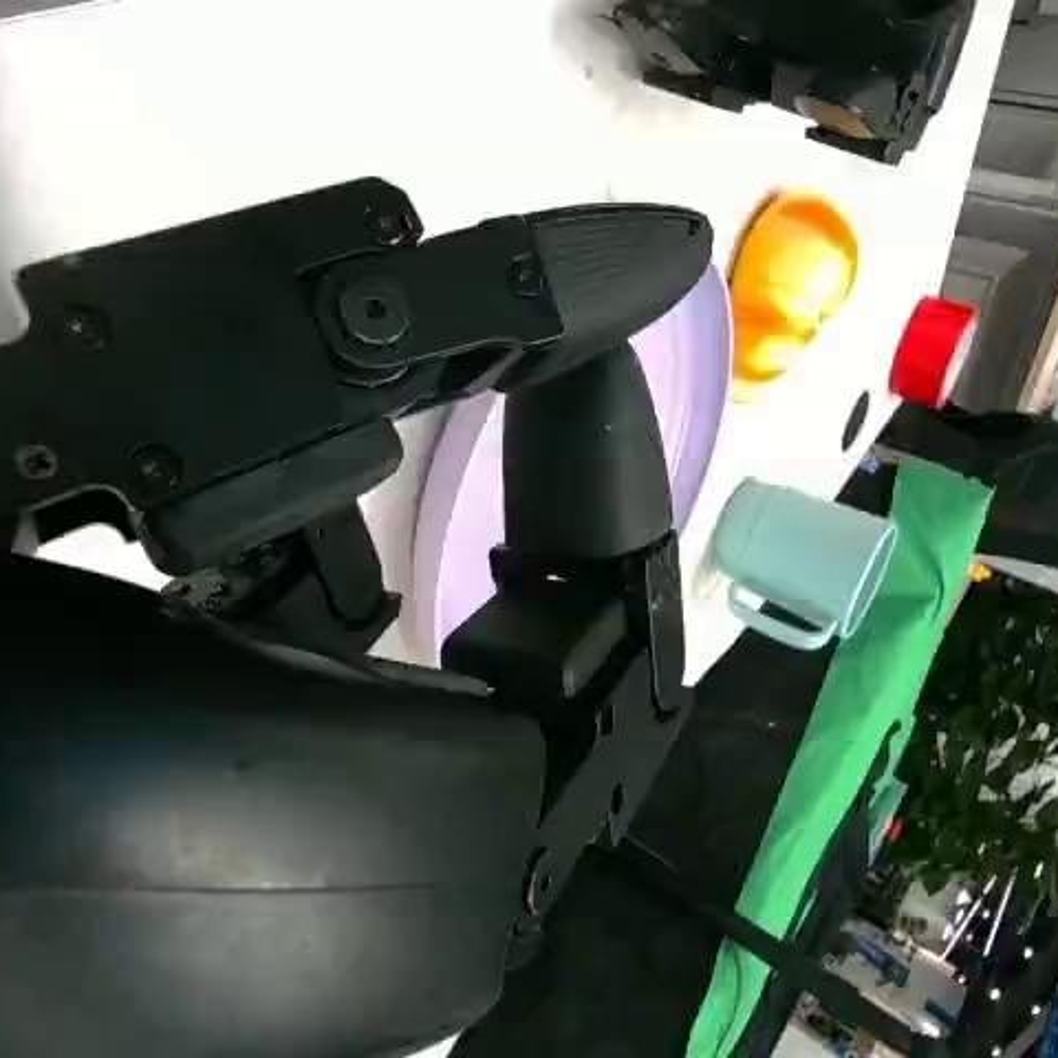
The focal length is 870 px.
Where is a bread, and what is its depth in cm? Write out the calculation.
Pixel: (790, 276)
Endpoints: (793, 190), (793, 362)
Span in pixels = 362 - 190 = 172 px
Actual span: about 8.1 cm
Depth = focal length * actual span / span in pixels = 870 * 8.1 / 172 = 41.0 cm
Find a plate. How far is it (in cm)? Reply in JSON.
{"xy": [702, 428], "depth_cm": 40.6}
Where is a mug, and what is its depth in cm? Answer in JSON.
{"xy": [799, 565], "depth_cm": 52.9}
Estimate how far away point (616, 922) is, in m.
0.816
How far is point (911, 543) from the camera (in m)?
1.122
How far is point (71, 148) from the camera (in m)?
0.155
